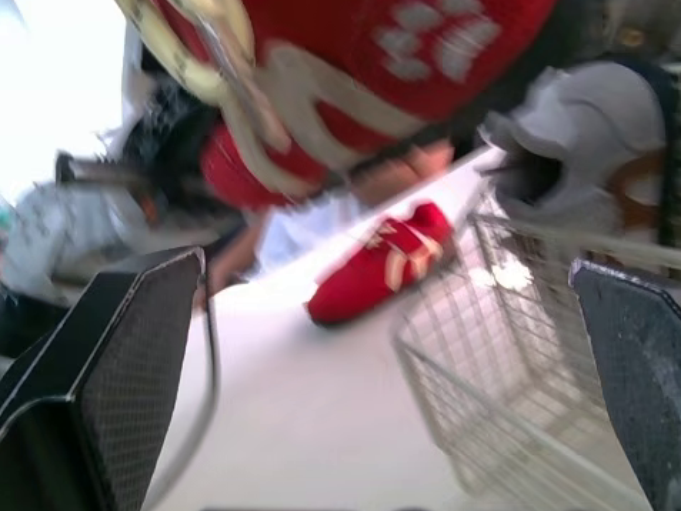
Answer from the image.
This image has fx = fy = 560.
[request] what is distance of the surface at (610, 314) to the camera
(in metres) Answer in JSON.
[reply] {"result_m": 0.091}
[request] what depth is the surface at (640, 443) at
(in metres) Answer in JSON.
[reply] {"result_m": 0.081}
[request] The surface at (647, 441) and the surface at (76, 230): which of them is farther from the lens? Answer in JSON.
[reply] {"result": "surface at (76, 230)"}
[request] How far is the surface at (49, 259) from me, looking through this camera, in metres? Answer in JSON.
[reply] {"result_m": 0.291}
[request] Give me the range from the camera to the surface at (664, 321). (in metres) Answer in JSON.
[reply] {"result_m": 0.074}
